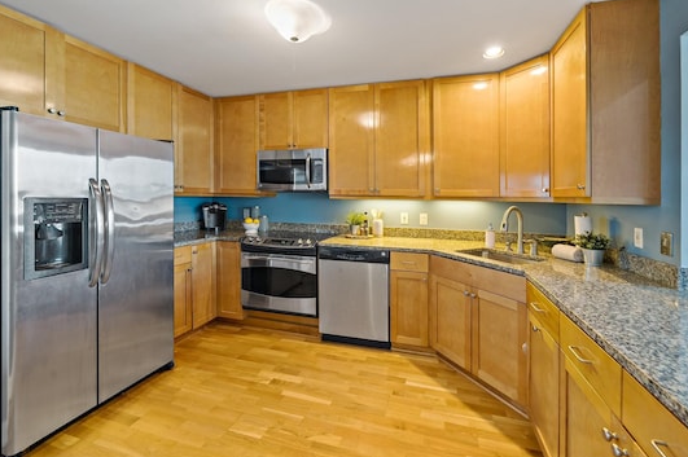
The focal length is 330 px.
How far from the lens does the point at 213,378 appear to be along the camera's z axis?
8.28ft

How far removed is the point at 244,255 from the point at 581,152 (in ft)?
9.47

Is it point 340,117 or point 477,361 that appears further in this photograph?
point 340,117

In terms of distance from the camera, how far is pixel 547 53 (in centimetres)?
227

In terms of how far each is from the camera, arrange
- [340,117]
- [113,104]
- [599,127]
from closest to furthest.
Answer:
1. [599,127]
2. [113,104]
3. [340,117]

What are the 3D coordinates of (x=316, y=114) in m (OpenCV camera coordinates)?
(-0.26, -1.14, 3.29)

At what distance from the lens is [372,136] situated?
312 cm

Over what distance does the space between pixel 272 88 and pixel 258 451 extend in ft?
9.81

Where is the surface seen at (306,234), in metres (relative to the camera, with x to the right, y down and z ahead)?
(-0.40, 0.06, 3.68)

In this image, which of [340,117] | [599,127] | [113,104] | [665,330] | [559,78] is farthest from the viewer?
[340,117]

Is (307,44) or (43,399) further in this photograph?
(307,44)

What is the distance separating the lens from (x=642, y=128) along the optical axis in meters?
1.64

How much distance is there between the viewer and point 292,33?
1.86 m

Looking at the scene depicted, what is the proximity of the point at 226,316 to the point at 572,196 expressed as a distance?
126 inches

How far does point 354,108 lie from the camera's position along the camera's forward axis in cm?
315

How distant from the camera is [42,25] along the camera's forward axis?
205 cm

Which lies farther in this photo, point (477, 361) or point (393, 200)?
point (393, 200)

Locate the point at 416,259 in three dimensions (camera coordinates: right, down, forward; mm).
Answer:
(610, 253, 2754)

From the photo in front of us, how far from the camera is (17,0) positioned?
1838 mm

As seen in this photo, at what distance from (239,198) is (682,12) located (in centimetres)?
389

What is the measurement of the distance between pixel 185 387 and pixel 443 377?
72.3 inches

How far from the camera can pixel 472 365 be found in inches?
92.8

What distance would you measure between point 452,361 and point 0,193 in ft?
9.40
